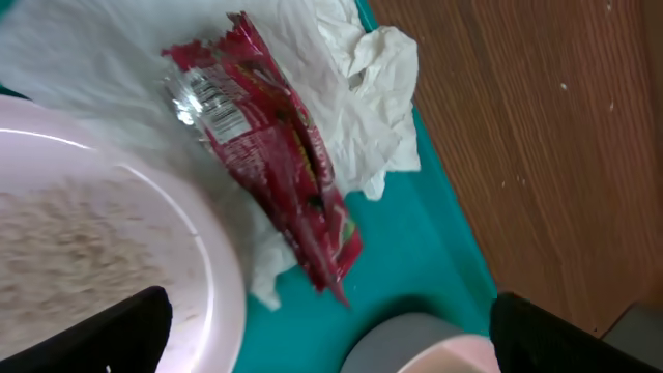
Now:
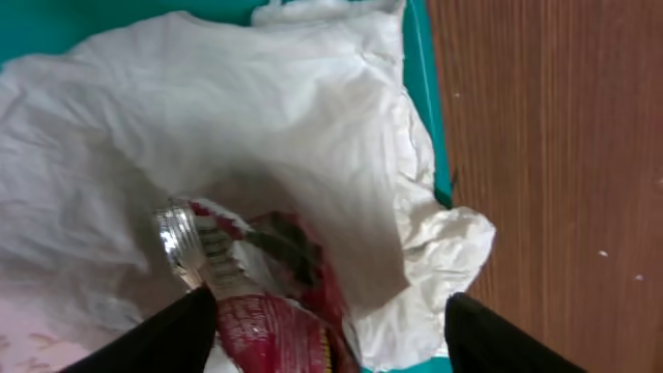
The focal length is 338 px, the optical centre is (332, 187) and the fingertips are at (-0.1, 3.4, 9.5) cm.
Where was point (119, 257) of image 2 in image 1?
[140, 103]
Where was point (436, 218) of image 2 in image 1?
[364, 42]
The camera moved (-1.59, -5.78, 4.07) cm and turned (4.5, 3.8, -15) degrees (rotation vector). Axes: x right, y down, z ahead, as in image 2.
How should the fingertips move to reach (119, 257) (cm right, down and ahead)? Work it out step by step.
Match in image 1: (140, 103)
Lens distortion: small
Without the rotation = (140, 103) rotated by (-4.5, -3.8, 15) degrees = (140, 78)
Shift in y = 78 - 257 = -179 px
Pixels from centre = 78 - 187 = -109 px
Depth = (focal length × move down - pixels from centre × move ahead) / shift = (338 × (-5.78) - (-109) × 4.07) / (-179) = (-1953.64 - (-443.63)) / (-179) = -1510.01 / (-179) = 8.4 cm
Right of the camera = (x - centre x) × depth / focal length = (119 - 332) × 8.4 / 338 = -5.3 cm
Down from the camera = (y - centre y) × depth / focal length = (257 - 187) × 8.4 / 338 = 1.7 cm
From the fingertips = (right, down, depth) - fingertips = (-5.3, 1.7, 8.4) - (-0.1, 3.4, 9.5) = (-5.2, -1.7, -1.1) cm
Would the fingertips close on that exact spot? no
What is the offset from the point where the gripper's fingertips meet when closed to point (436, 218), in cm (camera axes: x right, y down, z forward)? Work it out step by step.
Match in image 1: (364, 42)
Lens distortion: small
Without the rotation = (364, 42) rotated by (-4.5, -3.8, 15) degrees = (373, 83)
Shift in y = 83 - 218 = -135 px
Pixels from centre = 83 - 187 = -104 px
Depth = (focal length × move down - pixels from centre × move ahead) / shift = (338 × (-5.78) - (-104) × 4.07) / (-135) = (-1953.64 - (-423.28)) / (-135) = -1530.36 / (-135) = 11.3 cm
Right of the camera = (x - centre x) × depth / focal length = (436 - 332) × 11.3 / 338 = 3.5 cm
Down from the camera = (y - centre y) × depth / focal length = (218 - 187) × 11.3 / 338 = 1.0 cm
From the fingertips = (right, down, depth) - fingertips = (3.5, 1.0, 11.3) - (-0.1, 3.4, 9.5) = (3.6, -2.4, 1.8) cm
Would the fingertips close on that exact spot? no
